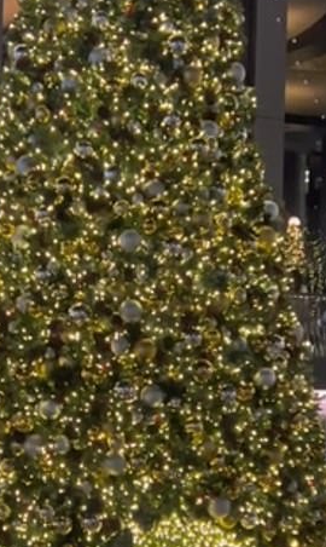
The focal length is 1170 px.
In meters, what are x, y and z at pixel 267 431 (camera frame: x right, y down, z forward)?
(0.71, 1.07, 7.96)

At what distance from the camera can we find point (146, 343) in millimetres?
7608

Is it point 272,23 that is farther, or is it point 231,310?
point 272,23

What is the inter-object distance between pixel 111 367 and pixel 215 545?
6.86ft

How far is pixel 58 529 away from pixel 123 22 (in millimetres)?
3397

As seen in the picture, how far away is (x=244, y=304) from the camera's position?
8.07 meters

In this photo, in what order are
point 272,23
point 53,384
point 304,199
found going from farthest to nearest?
point 304,199 → point 272,23 → point 53,384

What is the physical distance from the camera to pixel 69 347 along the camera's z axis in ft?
24.9

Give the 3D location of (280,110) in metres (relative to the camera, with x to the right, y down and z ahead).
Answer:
(2.10, -2.90, 21.19)

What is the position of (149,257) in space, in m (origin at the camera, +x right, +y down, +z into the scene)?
(-0.09, -0.11, 7.74)

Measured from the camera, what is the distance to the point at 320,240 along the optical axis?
2549 centimetres

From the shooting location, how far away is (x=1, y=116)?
26.4 feet

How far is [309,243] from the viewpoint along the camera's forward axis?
25221 mm

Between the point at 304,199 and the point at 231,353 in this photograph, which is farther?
the point at 304,199

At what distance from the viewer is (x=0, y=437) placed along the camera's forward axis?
7.42 meters

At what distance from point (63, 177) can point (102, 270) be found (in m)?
0.67

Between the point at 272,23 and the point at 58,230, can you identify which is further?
the point at 272,23

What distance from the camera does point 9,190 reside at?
784 centimetres

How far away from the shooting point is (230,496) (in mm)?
7779

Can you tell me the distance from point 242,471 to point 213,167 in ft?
6.81

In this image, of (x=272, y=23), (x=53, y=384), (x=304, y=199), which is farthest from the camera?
(x=304, y=199)

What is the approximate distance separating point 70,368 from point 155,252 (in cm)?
95

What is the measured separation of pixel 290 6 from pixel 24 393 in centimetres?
1802
